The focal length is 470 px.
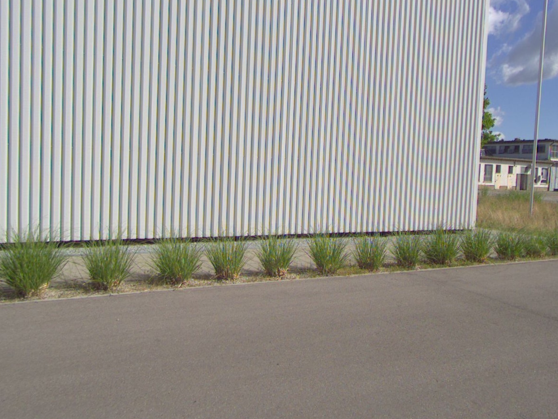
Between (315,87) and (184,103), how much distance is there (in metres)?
2.80

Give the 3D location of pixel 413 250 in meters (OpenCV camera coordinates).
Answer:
(2.06, 0.61, 7.45)

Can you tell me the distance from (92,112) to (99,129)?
0.96ft

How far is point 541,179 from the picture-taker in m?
71.9

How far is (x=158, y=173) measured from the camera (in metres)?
7.77

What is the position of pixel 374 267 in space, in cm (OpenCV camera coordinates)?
(140, 82, 706)

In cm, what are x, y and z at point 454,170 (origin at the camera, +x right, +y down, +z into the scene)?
(415, -90, 1150)

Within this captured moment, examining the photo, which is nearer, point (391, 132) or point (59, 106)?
point (59, 106)

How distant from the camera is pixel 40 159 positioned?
6884 millimetres

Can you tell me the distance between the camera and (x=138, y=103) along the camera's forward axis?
751 cm

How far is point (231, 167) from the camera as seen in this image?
335 inches

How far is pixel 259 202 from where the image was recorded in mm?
8864

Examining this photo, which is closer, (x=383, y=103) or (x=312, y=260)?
(x=312, y=260)

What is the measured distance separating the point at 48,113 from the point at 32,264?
304cm

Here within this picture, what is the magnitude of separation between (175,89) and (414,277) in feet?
15.5

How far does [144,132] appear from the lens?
7613 mm

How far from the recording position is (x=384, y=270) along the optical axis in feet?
23.0

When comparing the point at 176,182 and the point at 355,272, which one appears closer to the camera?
the point at 355,272

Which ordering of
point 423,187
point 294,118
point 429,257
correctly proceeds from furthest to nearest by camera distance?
point 423,187
point 294,118
point 429,257

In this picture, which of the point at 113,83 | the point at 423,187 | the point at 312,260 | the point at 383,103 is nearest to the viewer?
the point at 312,260

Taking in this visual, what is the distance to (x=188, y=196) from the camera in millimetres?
8108

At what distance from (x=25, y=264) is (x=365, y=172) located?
23.4 ft

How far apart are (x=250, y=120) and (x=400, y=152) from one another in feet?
12.6
